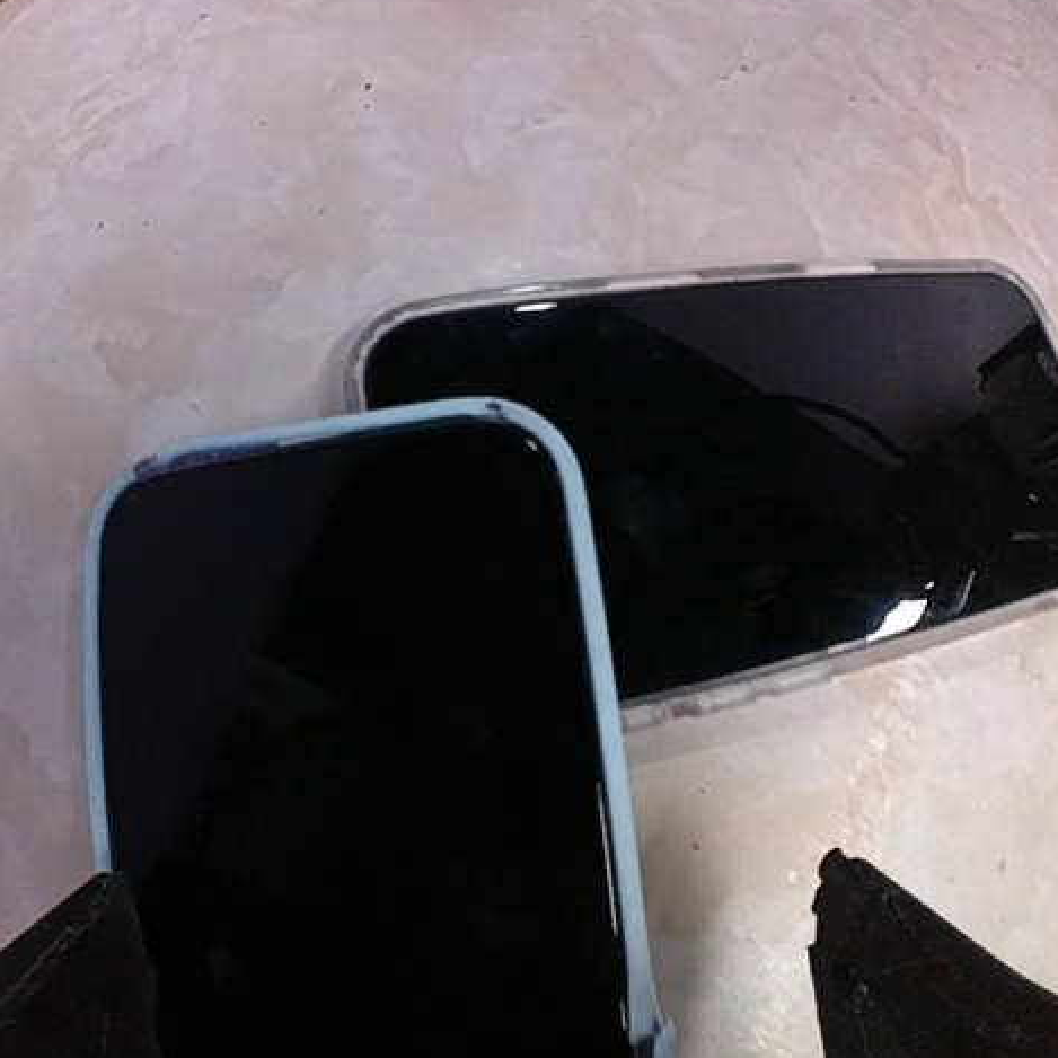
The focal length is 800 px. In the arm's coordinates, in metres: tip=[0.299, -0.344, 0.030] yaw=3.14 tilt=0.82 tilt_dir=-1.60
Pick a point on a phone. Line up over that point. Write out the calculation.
Phone: pixel (364, 817)
Spot straight below the gripper: (478, 916)
Error right in the picture: about -0.015 m
Error up in the picture: about 0.014 m
Picture right, in the arm's axes = (cos(yaw), sin(yaw)) = (cos(3.14), sin(3.14)) = (-1.000, 0.002)
Picture up, in the arm's axes = (-sin(yaw), cos(yaw)) = (-0.002, -1.000)
Move = error right * picture right + error up * picture up = -0.015 * (-1.000, 0.002) + 0.014 * (-0.002, -1.000) = (0.015, -0.014) m
Target = tip + move = (0.299, -0.344) + (0.015, -0.014) = (0.314, -0.358) m
Length of the move = sqrt(0.015^2 + (-0.014)^2) = 0.021 m
Lined up before moving (within 0.02 m)? 0.021 >= 0.02, so no
